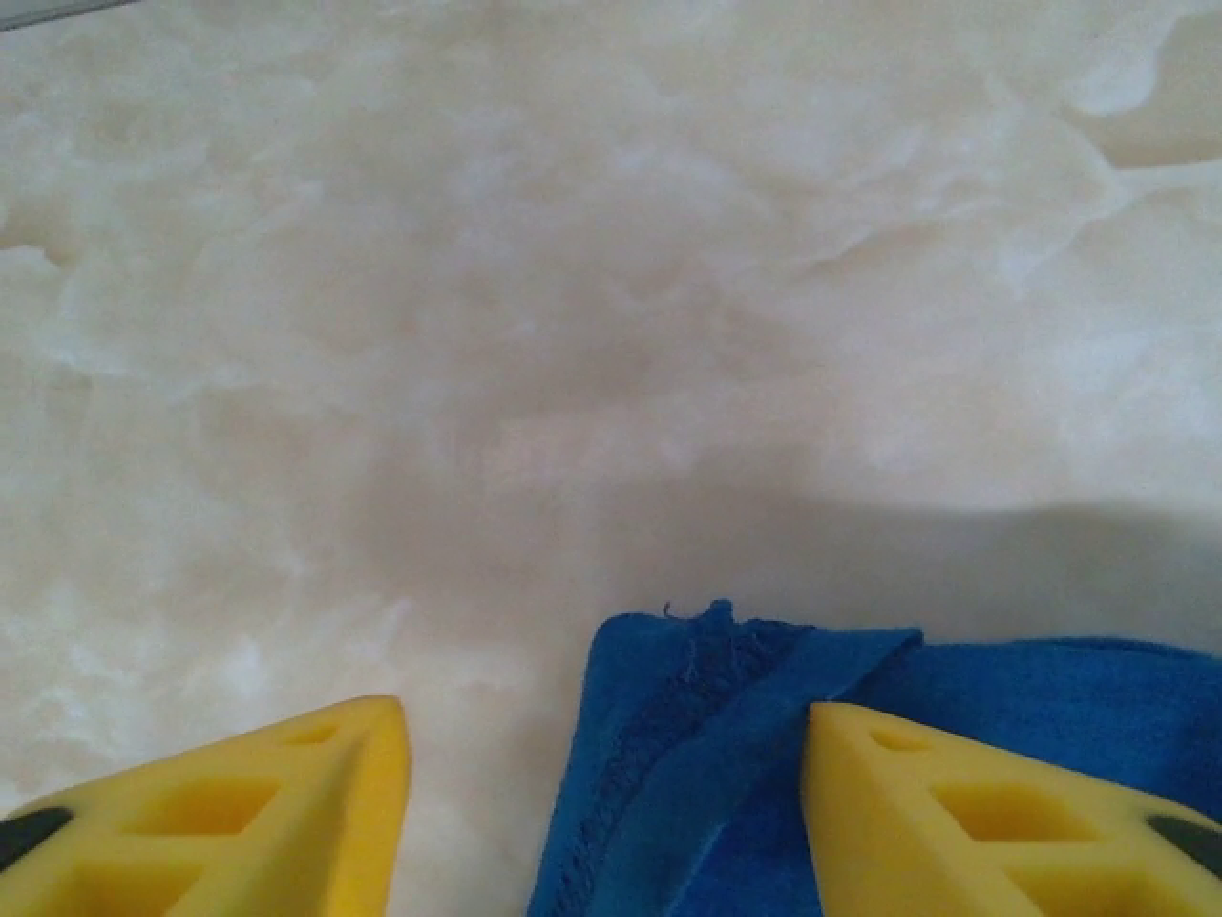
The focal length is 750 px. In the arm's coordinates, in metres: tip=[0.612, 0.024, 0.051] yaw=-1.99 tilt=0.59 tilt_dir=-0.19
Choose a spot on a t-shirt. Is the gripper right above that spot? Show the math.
T-shirt: at (726, 767)
Spot straight below the gripper: (610, 728)
Offset right in the image ≈ 0.016 m
Offset up in the image ≈ -0.003 m
Image right, in the arm's axes = (cos(yaw), sin(yaw)) = (cos(-1.99), sin(-1.99)) = (-0.407, -0.913)
Image up, in the arm's axes = (-sin(yaw), cos(yaw)) = (0.913, -0.407)
Move = offset right * image right + offset up * image up = 0.016 * (-0.407, -0.913) + (-0.003) * (0.913, -0.407) = (-0.009, -0.013) m
Goal = tip + move = (0.612, 0.024) + (-0.009, -0.013) = (0.603, 0.011) m
Distance to move = sqrt((-0.009)^2 + (-0.013)^2) = 0.016 m
Lined up (within 0.02 m)? 0.016 < 0.02, so yes
